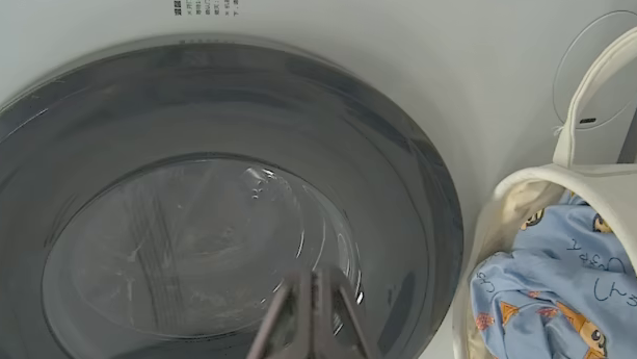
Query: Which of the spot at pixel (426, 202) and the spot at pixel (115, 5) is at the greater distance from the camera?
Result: The spot at pixel (426, 202)
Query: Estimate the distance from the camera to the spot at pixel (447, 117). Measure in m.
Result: 0.431 m
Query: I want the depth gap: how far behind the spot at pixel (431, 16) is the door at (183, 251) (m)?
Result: 0.071 m
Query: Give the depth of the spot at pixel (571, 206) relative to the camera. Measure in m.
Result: 0.398 m
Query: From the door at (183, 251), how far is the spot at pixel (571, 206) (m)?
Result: 0.329 m
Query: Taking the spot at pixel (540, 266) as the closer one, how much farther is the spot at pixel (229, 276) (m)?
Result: 0.099 m
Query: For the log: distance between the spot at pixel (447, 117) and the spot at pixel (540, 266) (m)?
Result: 0.141 m
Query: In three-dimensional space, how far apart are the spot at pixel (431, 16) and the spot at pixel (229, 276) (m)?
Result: 0.294 m
